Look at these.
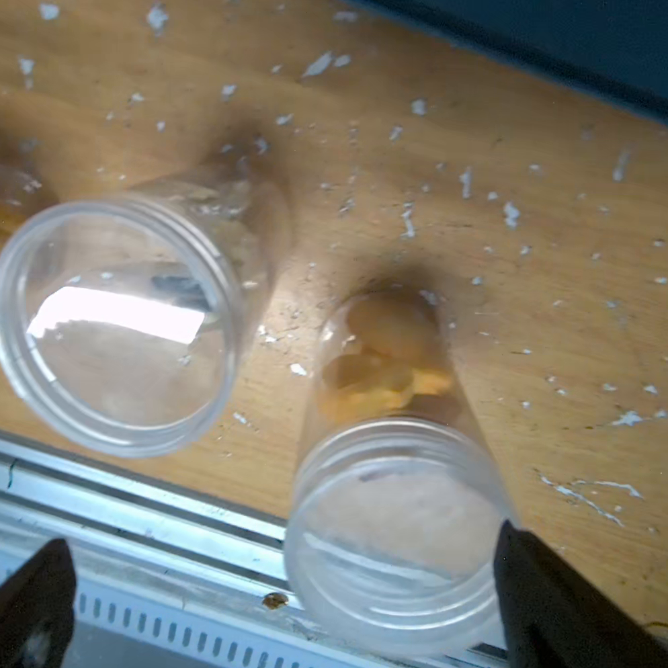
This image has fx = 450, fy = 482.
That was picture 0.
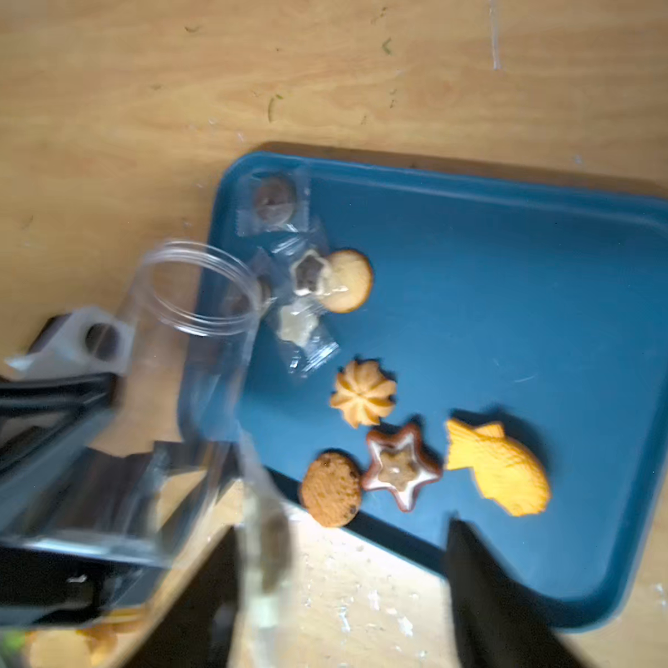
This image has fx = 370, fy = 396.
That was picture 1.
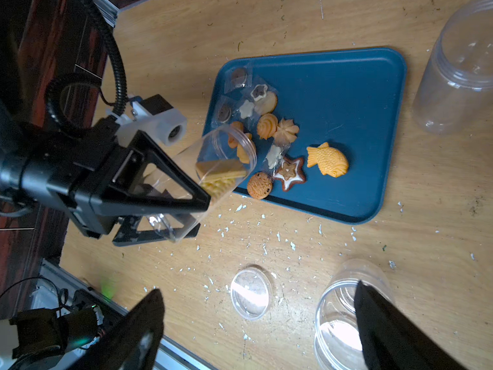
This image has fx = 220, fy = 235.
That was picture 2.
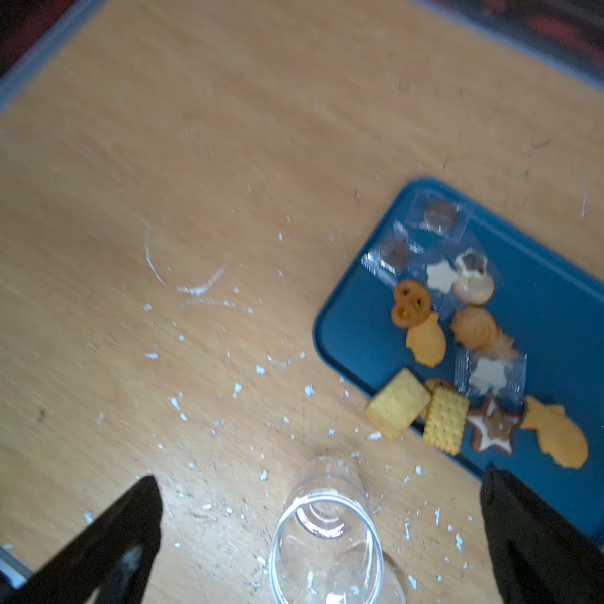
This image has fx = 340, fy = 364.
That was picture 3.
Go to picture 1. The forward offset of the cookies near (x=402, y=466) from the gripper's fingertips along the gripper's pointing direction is 10.4 centimetres.
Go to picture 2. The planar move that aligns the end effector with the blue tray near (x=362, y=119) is 13.9 centimetres right and 2.2 centimetres up.
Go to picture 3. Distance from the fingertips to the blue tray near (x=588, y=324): 36.0 centimetres.
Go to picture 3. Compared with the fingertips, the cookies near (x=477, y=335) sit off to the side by 14.6 centimetres right.
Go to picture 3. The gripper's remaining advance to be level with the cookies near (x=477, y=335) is 20.7 centimetres.
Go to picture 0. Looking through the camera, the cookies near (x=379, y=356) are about 16.8 centimetres away.
